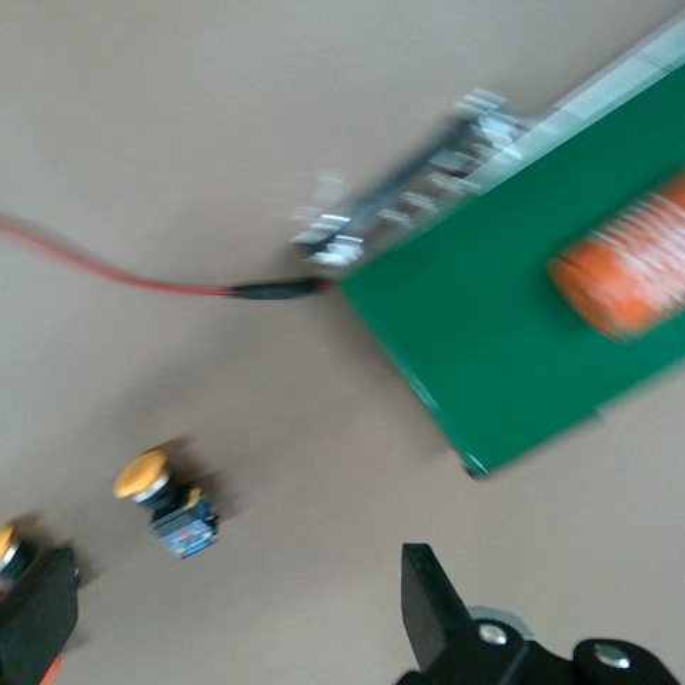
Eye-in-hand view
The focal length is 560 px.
1. With respect to the camera, is the orange cylinder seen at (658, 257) moved farther or closer when it's brought to the yellow cap seen at (147, 467)?
farther
2. To end up at the orange cylinder, should the yellow cap seen at (147, 467) be nudged left or right?
right
3. For the orange cylinder to reach the yellow cap seen at (147, 467), which vertical direction in the image does it need to move?
down
